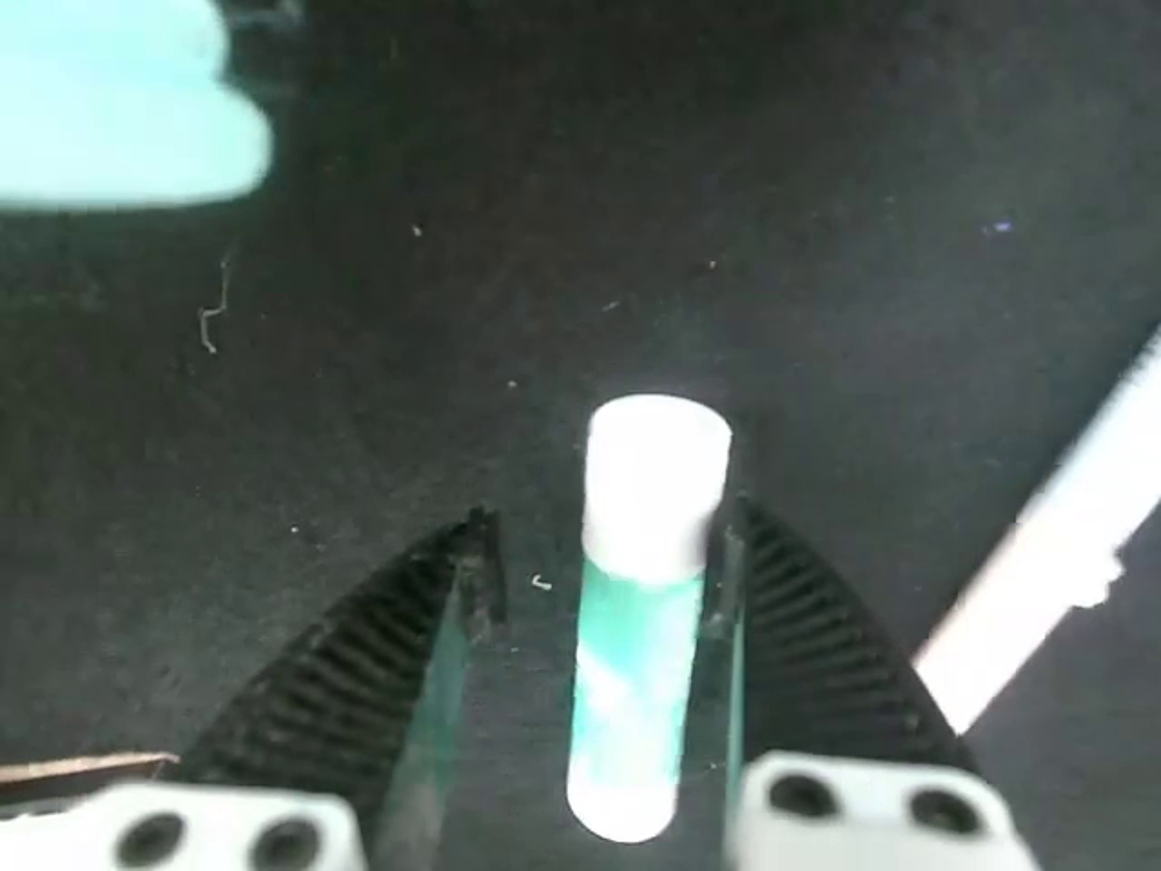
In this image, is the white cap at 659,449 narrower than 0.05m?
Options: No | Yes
Yes
